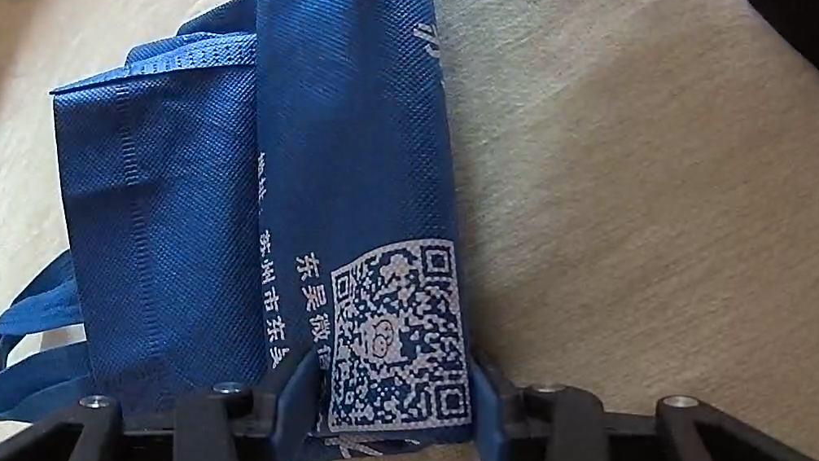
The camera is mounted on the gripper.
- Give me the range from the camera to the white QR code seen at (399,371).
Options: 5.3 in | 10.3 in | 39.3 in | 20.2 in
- 5.3 in
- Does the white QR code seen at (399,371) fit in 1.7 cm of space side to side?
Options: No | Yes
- No
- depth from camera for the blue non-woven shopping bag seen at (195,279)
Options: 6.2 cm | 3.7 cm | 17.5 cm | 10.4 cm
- 17.5 cm
